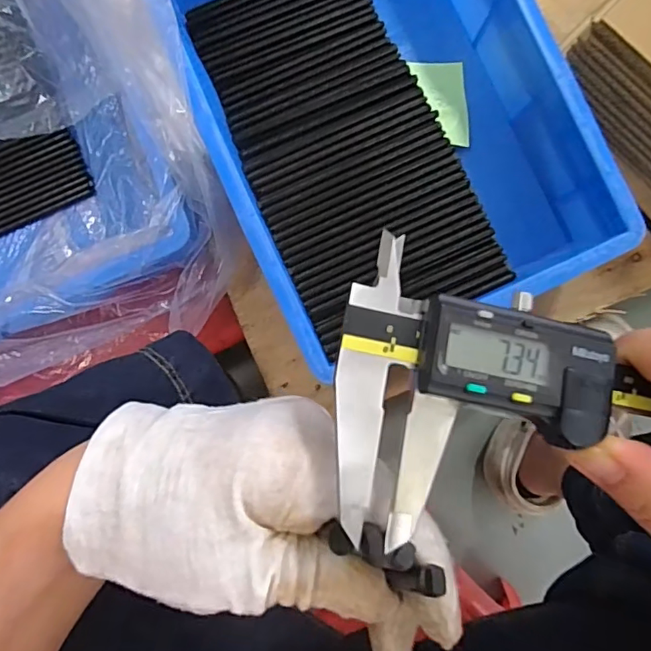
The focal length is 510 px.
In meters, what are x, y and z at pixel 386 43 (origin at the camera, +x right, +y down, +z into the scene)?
(0.060, -0.279, 0.474)

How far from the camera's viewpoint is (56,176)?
1.876 ft

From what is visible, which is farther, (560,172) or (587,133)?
(560,172)

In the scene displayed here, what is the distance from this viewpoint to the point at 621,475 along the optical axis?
5.90 inches

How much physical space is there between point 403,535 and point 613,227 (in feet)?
1.283

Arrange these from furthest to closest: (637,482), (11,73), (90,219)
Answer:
(90,219) → (11,73) → (637,482)

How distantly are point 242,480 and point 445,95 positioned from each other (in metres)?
0.482

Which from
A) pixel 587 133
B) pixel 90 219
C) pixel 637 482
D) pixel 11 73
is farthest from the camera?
pixel 90 219

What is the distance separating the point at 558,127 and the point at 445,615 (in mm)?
426

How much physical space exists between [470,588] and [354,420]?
0.474 metres

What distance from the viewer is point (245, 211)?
427 millimetres

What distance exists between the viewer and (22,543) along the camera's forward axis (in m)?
0.184

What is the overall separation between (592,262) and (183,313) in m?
0.370

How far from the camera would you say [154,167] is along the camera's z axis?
0.452 meters

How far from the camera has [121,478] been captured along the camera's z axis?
0.167 m

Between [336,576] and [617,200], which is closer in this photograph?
[336,576]

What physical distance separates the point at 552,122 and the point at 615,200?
0.094 meters

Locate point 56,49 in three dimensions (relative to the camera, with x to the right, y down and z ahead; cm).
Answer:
(-25.4, -26.0, 45.4)

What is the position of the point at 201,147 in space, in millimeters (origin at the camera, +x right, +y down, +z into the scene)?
(-107, -155, 424)

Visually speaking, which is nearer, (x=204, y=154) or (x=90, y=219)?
(x=204, y=154)

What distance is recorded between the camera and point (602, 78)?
1.454 ft

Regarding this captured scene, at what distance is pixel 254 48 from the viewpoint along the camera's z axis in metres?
0.487

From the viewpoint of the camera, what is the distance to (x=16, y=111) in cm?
46.6
